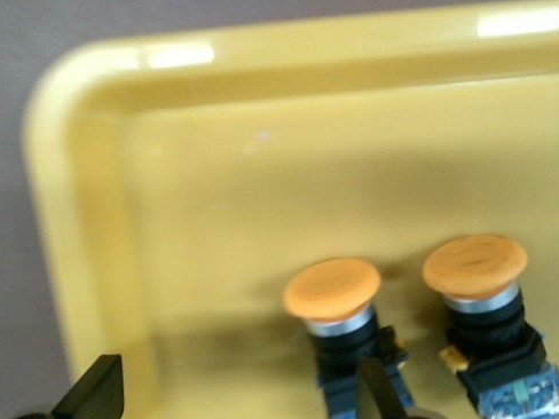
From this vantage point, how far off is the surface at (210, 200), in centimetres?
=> 19.2
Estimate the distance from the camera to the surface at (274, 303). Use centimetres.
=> 20.3
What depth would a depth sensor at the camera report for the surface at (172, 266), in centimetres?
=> 19.8
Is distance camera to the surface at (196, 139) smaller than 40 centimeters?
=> yep
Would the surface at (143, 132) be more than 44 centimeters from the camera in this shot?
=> nope
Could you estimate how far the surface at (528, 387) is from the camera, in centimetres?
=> 17.7
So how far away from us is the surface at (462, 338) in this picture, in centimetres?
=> 18.6
